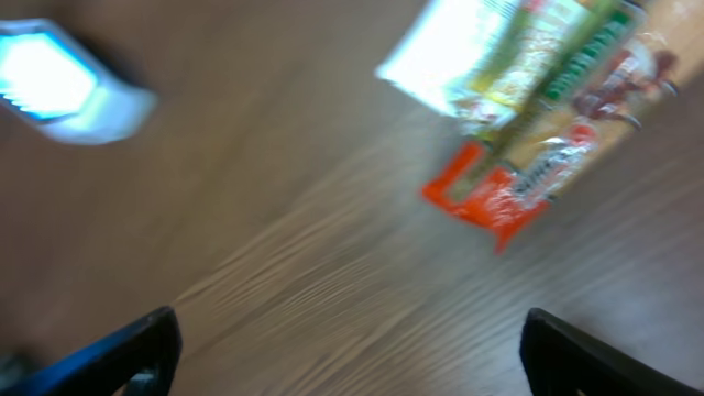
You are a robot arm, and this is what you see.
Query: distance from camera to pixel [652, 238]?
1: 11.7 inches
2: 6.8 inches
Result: 1: 11.7 inches
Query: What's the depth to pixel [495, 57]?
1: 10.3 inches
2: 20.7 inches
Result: 1: 10.3 inches
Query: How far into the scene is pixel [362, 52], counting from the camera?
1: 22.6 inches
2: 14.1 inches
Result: 2: 14.1 inches
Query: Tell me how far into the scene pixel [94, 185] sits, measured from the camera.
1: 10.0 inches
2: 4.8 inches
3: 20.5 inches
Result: 3: 20.5 inches
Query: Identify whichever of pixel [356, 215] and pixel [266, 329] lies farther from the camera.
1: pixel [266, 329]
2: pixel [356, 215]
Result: 1: pixel [266, 329]
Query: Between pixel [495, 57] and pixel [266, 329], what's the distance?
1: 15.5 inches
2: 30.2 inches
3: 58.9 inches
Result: 1: 15.5 inches
